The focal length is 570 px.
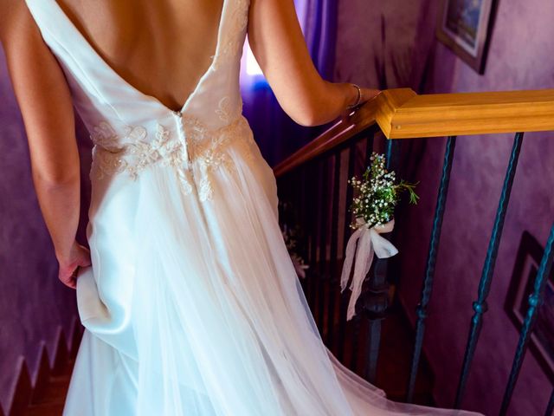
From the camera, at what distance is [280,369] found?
1419mm

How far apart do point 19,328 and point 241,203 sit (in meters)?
1.50

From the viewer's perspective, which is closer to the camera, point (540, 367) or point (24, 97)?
point (24, 97)

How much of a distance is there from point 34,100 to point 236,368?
0.77 m

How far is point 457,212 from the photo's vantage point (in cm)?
338

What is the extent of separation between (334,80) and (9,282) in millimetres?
2347

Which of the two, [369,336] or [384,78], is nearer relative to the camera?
[369,336]

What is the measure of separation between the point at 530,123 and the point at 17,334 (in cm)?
217

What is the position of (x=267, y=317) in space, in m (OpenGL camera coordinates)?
(-0.02, -0.27, -1.43)

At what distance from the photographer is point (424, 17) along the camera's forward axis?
367 centimetres

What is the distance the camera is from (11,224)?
2414mm

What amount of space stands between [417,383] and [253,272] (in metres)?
2.75

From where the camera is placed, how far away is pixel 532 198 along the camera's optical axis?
2.60 m

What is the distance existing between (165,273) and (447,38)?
8.78ft

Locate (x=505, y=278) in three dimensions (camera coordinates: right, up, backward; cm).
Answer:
(118, -36, -294)

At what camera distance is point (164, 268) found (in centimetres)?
138

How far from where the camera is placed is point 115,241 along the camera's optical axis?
1479 mm

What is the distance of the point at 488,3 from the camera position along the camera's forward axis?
287 centimetres

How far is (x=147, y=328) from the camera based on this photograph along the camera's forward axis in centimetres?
140

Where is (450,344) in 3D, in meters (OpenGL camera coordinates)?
(1.12, -0.88, -3.68)

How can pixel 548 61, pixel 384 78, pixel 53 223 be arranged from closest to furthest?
pixel 53 223 < pixel 548 61 < pixel 384 78

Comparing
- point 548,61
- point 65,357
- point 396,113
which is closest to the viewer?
point 396,113

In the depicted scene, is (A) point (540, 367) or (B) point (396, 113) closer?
(B) point (396, 113)
